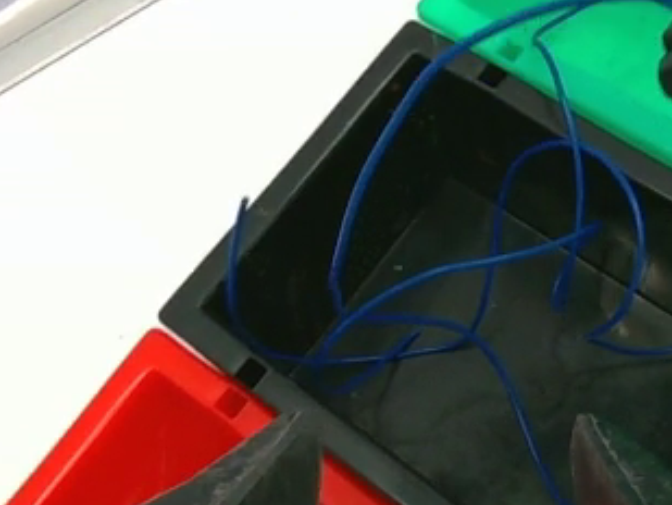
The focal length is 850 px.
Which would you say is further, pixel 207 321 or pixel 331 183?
pixel 331 183

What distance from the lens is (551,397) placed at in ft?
0.94

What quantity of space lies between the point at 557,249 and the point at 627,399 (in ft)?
0.20

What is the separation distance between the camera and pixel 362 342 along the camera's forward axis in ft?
1.02

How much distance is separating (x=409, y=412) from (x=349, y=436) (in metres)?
0.08

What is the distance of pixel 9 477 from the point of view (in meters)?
0.33

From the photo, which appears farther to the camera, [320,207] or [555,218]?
[555,218]

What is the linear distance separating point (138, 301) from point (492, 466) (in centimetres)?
15.3

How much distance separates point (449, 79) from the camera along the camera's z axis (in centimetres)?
26.4

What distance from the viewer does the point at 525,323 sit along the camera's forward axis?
30.0cm

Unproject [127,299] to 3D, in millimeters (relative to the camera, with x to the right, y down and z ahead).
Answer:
(-80, 19, 348)

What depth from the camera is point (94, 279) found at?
356 mm

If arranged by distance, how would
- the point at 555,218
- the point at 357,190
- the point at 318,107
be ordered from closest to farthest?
1. the point at 357,190
2. the point at 555,218
3. the point at 318,107

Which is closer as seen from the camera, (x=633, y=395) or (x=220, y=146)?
(x=633, y=395)

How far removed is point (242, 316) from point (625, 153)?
0.12 m

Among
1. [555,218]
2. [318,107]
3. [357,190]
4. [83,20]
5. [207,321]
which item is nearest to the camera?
[207,321]

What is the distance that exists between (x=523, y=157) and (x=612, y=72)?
0.09 meters

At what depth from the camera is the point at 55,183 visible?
0.38 metres

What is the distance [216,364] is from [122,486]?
52 millimetres

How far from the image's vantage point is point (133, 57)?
395 millimetres

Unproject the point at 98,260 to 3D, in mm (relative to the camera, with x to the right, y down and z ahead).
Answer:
(-93, 4, 359)

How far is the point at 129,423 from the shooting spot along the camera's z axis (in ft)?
0.82

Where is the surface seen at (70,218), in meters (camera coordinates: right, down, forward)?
(-0.106, -0.013, 0.370)
